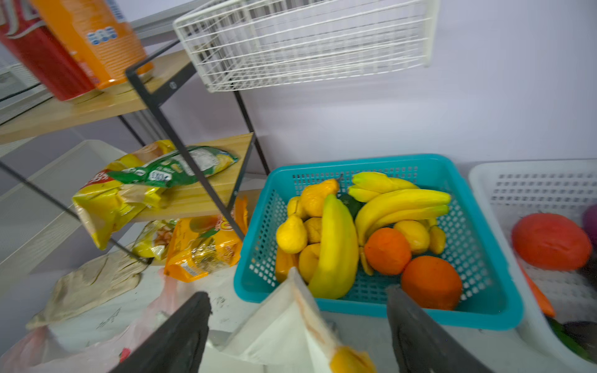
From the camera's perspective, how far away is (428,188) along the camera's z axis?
0.402 meters

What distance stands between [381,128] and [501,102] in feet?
0.579

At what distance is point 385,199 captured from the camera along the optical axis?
377 mm

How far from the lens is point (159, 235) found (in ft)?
1.582

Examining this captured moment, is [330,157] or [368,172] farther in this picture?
[330,157]

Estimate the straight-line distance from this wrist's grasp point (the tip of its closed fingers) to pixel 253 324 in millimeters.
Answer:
103

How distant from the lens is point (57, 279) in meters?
0.533

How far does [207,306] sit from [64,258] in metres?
0.724

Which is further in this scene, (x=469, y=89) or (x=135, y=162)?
(x=135, y=162)

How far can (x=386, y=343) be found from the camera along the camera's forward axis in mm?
310

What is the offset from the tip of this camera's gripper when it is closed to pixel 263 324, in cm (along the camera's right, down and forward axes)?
(-2.5, 6.4, 8.3)

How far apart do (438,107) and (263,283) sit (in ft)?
1.367

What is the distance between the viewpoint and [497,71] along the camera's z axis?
0.305 metres

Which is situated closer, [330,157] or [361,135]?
[361,135]

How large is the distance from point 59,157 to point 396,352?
72.6 cm

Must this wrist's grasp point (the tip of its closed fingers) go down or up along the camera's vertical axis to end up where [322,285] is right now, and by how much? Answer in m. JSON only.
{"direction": "down", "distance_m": 0.093}

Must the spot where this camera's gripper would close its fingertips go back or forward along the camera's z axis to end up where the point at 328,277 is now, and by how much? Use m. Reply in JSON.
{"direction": "forward", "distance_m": 0.208}

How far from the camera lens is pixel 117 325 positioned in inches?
16.83

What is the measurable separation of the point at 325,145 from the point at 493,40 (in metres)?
0.312

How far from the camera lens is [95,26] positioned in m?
0.200

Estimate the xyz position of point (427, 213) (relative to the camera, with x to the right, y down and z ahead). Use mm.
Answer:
(225, 52, 355)

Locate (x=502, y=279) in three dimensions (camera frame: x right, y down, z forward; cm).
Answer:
(23.5, 10.5, 23.7)

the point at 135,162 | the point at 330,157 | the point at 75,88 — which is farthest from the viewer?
the point at 330,157

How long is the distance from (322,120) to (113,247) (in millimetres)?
653

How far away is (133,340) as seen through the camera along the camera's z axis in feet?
1.120

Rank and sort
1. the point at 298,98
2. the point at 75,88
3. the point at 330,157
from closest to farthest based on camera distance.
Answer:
the point at 75,88
the point at 298,98
the point at 330,157

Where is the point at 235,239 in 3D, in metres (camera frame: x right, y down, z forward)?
(-0.115, 0.107, 0.406)
